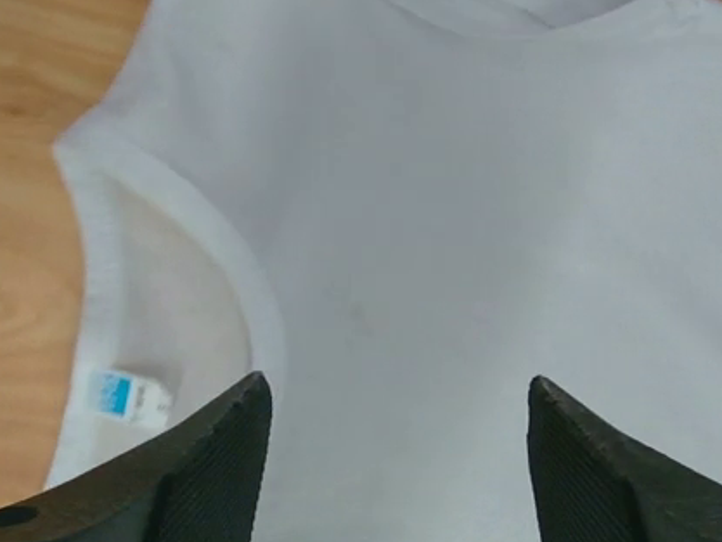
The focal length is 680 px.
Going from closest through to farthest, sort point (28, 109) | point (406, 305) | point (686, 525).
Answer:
point (686, 525) < point (28, 109) < point (406, 305)

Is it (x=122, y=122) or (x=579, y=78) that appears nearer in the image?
(x=122, y=122)

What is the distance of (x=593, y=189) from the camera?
29.2 cm

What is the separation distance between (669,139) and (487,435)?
0.15 m

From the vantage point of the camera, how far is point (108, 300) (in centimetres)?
26.2

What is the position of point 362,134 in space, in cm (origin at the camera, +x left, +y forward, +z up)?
(-0.1, 27.1, 5.4)

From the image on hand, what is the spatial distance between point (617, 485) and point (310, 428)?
0.688 feet

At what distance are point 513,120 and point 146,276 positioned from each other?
0.526ft

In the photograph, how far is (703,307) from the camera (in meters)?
0.31

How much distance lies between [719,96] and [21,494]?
33.9cm

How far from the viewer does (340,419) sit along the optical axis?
286mm

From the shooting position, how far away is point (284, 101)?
0.867ft

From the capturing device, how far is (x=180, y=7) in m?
0.25

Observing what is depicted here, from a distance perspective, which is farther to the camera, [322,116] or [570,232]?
[570,232]

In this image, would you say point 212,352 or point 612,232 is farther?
point 612,232

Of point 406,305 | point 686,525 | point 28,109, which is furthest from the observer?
point 406,305

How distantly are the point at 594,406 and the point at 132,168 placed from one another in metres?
0.22

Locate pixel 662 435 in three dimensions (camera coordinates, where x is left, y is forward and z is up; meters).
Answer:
(-0.146, 0.316, -0.080)

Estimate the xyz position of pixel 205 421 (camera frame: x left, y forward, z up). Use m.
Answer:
(0.026, 0.116, -0.026)

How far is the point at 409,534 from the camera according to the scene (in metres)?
0.30

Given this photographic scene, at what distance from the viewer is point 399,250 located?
0.28 meters

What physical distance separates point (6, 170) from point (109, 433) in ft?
0.35

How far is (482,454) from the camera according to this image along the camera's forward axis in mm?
300
